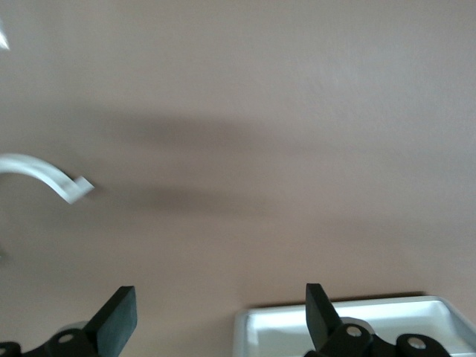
What's the planar correction from the current tool axis to the curved white plastic clip @ column 71, row 190?
Answer: 196 mm left / 36 mm up.
What forward distance along the gripper's pointing direction separates the fingertips from the curved white plastic clip @ column 71, row 190?
Answer: Approx. 189 mm.
